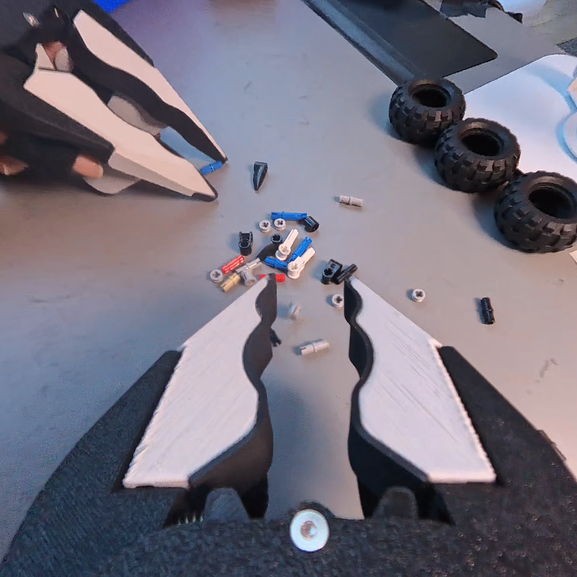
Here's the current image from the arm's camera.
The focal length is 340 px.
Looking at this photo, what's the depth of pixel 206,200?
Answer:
23.8 cm
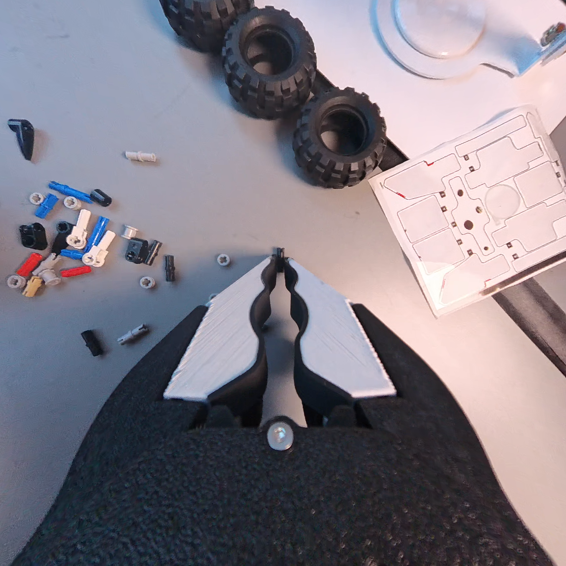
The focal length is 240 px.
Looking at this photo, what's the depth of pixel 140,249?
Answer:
14.2 cm
